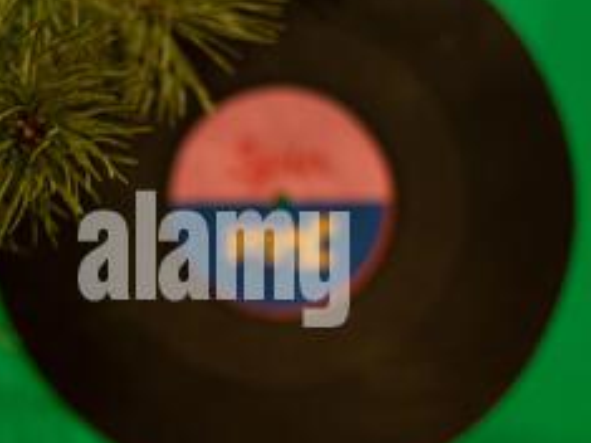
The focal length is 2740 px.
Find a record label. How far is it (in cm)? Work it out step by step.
Pixel: (285, 185)
Edge pixels: (184, 137), (388, 232)
Apparent size = √((388 - 184)² + (232 - 137)²) = 225 px
Real size ≈ 9.9 cm
Distance = focal length × real size / apparent size = 2740 × 9.9 / 225 = 120.6 cm
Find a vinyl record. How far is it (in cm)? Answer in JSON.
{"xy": [413, 273], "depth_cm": 120.9}
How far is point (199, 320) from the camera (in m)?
1.198
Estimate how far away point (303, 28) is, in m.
1.195
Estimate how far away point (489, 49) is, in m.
1.197
